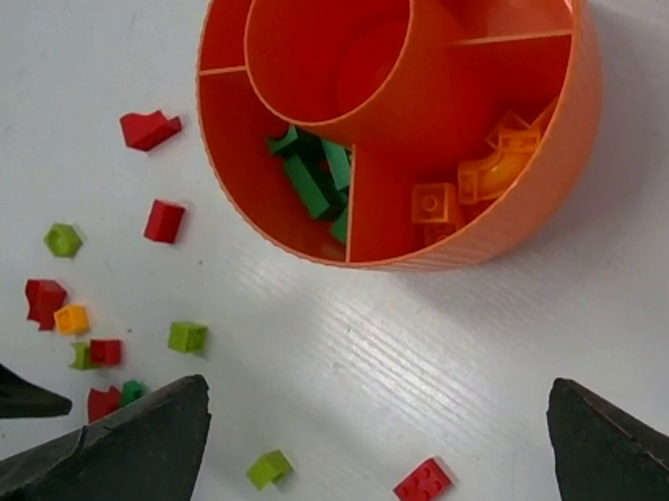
### With col = int(2 * x / width), which index would the small dark green plastic brick @ (63, 240) get, column 0 or column 1?
Column 0.

### If a tool sits on the left side of the small dark green plastic brick @ (63, 240) in the camera's view and pushes it sideways, will the small dark green plastic brick @ (63, 240) move away from the gripper?
No.

